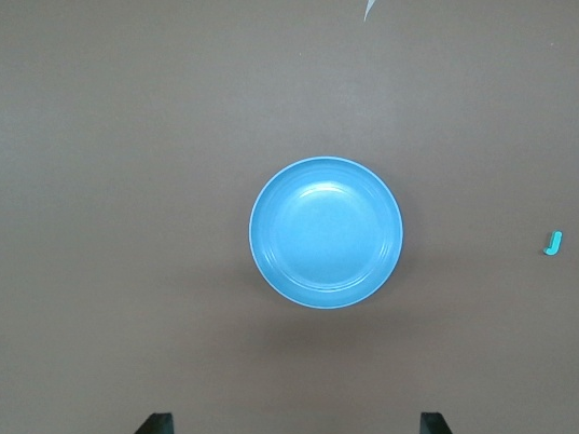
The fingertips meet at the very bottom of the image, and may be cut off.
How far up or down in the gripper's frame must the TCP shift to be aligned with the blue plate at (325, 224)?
You'd move 80 millimeters up.
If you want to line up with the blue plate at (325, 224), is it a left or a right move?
The answer is right.
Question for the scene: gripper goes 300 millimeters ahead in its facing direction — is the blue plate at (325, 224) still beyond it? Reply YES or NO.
YES
